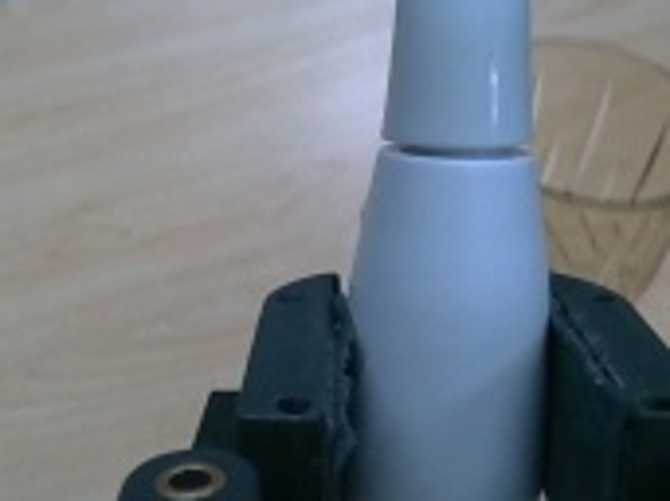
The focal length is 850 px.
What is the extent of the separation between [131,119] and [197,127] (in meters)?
0.030

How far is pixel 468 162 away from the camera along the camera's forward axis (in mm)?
89

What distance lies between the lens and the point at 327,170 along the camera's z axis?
1.227 ft

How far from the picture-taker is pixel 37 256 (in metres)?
0.331

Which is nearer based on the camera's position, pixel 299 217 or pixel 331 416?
pixel 331 416

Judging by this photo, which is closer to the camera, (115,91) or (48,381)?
(48,381)

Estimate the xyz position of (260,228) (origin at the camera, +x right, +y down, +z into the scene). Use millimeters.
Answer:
(-30, -8, 348)

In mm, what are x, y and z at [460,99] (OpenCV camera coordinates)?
(13, -16, 89)

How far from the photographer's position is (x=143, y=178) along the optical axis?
364 mm

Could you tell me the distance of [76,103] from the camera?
39.3 centimetres

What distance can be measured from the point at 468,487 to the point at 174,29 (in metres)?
0.385

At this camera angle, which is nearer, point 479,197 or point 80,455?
point 479,197

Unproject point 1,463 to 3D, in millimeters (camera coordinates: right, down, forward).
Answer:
(-107, 69, 271)

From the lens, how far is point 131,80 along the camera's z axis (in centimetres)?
40.8

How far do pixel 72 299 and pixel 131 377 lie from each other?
0.141ft

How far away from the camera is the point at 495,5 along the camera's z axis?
89 millimetres

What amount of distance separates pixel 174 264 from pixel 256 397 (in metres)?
0.261

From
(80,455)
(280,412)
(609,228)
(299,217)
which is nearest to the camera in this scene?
(280,412)

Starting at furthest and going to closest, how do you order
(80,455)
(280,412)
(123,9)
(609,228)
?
(123,9) > (80,455) > (609,228) > (280,412)

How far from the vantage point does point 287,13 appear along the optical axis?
45.4 centimetres

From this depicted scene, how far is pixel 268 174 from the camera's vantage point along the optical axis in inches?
14.58

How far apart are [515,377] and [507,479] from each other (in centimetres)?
1.2

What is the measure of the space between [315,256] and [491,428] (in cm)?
25.2
